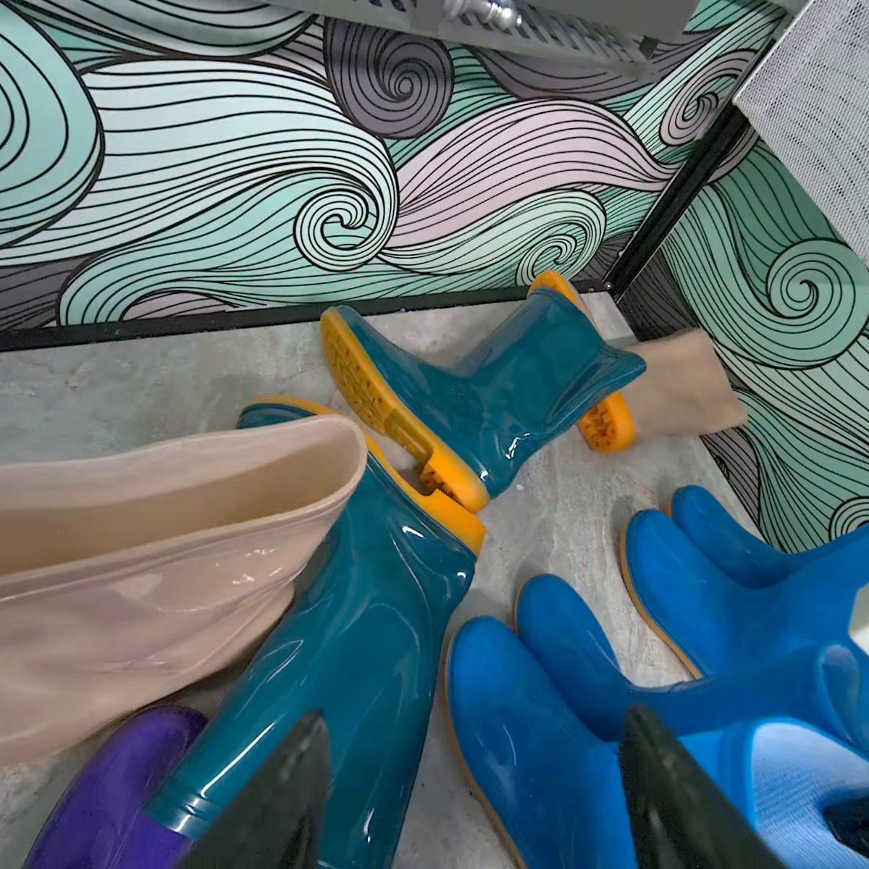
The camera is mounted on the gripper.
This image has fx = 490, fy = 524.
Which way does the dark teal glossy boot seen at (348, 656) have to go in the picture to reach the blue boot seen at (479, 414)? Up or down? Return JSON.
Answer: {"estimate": "up"}
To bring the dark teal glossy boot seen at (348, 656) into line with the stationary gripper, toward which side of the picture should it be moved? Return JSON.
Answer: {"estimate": "right"}
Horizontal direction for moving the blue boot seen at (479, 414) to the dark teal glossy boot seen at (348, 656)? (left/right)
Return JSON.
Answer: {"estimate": "left"}
